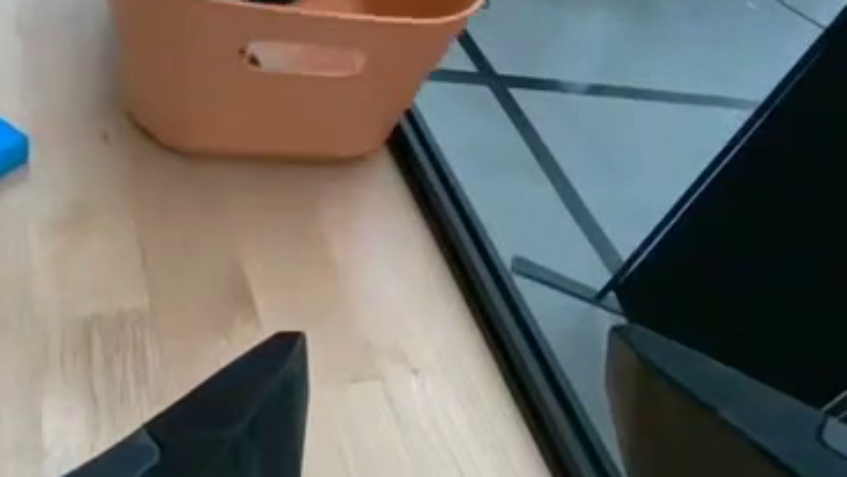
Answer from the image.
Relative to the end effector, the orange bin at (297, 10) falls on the left.
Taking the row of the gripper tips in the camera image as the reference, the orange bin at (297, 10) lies above it.
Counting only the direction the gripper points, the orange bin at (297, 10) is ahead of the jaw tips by 248 millimetres.
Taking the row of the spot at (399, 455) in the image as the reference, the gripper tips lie above it.
